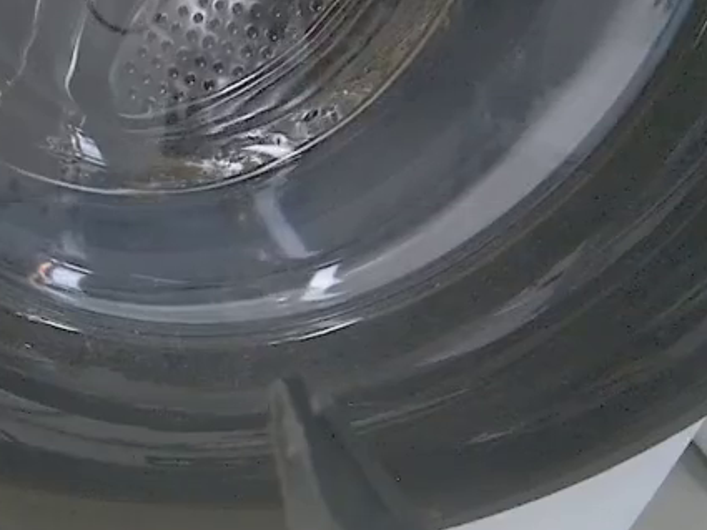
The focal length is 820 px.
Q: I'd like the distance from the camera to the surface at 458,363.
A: 36.8 centimeters
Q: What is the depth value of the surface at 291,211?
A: 37.0 centimeters
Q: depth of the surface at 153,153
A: 34.7 centimeters
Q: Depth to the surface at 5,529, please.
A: 32.8 centimeters
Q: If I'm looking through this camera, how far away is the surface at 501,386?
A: 36.7 centimeters
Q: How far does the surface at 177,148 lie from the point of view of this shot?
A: 34.9 centimeters
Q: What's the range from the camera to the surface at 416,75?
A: 36.3 centimeters
